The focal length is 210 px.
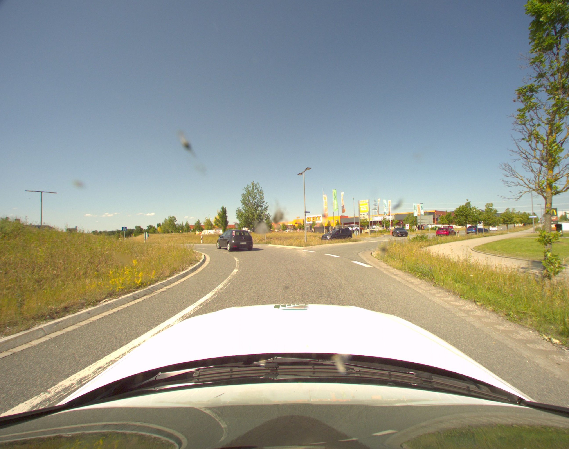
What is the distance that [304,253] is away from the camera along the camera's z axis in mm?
12306

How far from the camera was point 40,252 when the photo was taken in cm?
683

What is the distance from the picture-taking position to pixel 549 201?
13.4ft

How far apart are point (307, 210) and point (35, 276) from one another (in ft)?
57.6

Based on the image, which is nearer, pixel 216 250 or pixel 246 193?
pixel 216 250

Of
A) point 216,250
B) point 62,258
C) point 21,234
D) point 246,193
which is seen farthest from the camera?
point 246,193

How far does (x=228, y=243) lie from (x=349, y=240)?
14.1m

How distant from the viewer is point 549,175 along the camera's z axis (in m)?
4.03

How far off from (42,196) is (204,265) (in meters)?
33.7

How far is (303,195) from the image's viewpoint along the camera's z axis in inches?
799

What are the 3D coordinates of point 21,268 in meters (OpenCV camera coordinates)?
(-5.96, 1.00, 4.75)

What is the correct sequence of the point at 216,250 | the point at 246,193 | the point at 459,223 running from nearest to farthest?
the point at 216,250
the point at 459,223
the point at 246,193

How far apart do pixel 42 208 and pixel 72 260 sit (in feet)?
105

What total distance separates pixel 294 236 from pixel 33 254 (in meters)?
27.1

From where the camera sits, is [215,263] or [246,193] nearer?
[215,263]

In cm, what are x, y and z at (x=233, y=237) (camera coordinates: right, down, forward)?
(-359, 92, 1377)

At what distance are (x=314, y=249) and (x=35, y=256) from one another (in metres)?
13.2

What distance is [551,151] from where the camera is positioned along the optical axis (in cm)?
405

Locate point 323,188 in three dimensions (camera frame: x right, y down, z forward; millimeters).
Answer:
(6843, -6848, 41988)

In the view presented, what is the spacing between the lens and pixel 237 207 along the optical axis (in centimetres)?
4205

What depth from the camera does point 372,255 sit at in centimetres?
1104

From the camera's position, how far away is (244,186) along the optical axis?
41962mm

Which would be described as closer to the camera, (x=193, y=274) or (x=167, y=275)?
(x=167, y=275)
